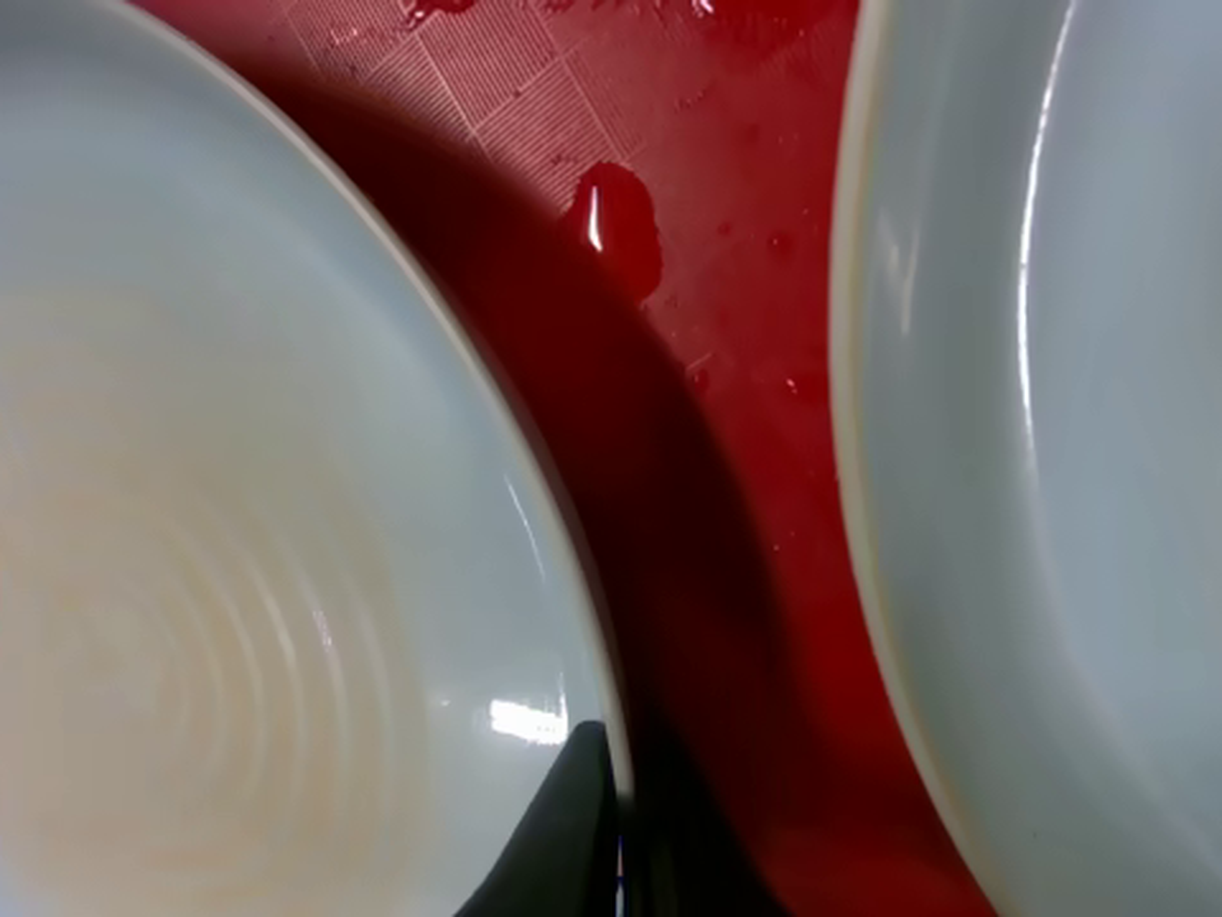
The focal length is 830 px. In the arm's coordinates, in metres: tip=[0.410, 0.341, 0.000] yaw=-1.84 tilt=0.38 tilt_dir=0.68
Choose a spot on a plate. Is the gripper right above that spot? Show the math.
Plate: pixel (151, 365)
Spot straight below the gripper: (628, 753)
Gap right in the picture ≈ -0.066 m
Gap up in the picture ≈ 0.043 m
Picture right, in the arm's axes = (cos(yaw), sin(yaw)) = (cos(-1.84), sin(-1.84)) = (-0.266, -0.964)
Picture up, in the arm's axes = (-sin(yaw), cos(yaw)) = (0.964, -0.266)
Move = gap right · picture right + gap up · picture up = -0.066 · (-0.266, -0.964) + 0.043 · (0.964, -0.266) = (0.059, 0.052) m
Target = tip + move = (0.410, 0.341) + (0.059, 0.052) = (0.469, 0.393) m
Length of the move = √(0.059² + 0.052²) = 0.079 m
Lined up (within 0.02 m)? 0.079 ≥ 0.02, so no
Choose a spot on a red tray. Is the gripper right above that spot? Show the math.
Red tray: pixel (586, 141)
Spot straight below the gripper: (628, 753)
Gap right in the picture ≈ -0.006 m
Gap up in the picture ≈ 0.068 m
Picture right, in the arm's axes = (cos(yaw), sin(yaw)) = (cos(-1.84), sin(-1.84)) = (-0.266, -0.964)
Picture up, in the arm's axes = (-sin(yaw), cos(yaw)) = (0.964, -0.266)
Move = gap right · picture right + gap up · picture up = -0.006 · (-0.266, -0.964) + 0.068 · (0.964, -0.266) = (0.067, -0.012) m
Target = tip + move = (0.410, 0.341) + (0.067, -0.012) = (0.477, 0.329) m
Length of the move = √(0.067² + (-0.012)²) = 0.068 m
Lined up (within 0.02 m)? 0.068 ≥ 0.02, so no
